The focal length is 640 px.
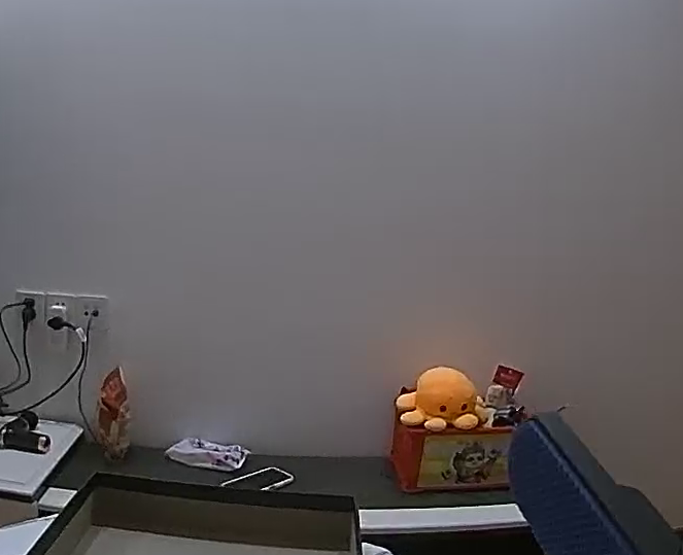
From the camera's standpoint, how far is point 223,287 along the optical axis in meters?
1.523

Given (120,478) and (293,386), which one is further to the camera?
(293,386)

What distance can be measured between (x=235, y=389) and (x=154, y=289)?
0.321 m

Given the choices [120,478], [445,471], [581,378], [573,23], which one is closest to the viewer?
[120,478]

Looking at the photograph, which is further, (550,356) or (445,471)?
(550,356)

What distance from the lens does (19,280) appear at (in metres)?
1.463

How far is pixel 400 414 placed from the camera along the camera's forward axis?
1451 millimetres

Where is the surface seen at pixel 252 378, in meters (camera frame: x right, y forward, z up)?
(-0.217, 1.560, -0.252)

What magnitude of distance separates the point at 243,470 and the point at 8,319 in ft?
2.322

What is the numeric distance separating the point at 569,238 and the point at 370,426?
27.98 inches

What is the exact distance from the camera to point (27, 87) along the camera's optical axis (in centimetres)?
140.2

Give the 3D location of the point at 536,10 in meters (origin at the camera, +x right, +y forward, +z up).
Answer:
(0.535, 1.522, 0.685)

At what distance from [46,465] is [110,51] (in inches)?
39.58

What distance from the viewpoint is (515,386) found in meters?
1.596

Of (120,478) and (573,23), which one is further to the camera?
(573,23)

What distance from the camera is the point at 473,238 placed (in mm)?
1577

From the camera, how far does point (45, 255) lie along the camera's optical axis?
1463 mm

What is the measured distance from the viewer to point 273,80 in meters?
1.472

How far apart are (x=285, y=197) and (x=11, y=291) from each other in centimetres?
74.1

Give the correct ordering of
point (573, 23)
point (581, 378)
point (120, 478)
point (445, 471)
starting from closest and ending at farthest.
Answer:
1. point (120, 478)
2. point (445, 471)
3. point (573, 23)
4. point (581, 378)

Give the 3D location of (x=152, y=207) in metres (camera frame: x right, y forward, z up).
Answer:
(-0.452, 1.478, 0.168)

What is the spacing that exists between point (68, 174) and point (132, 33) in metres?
0.387

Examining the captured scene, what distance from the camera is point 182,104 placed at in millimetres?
1454
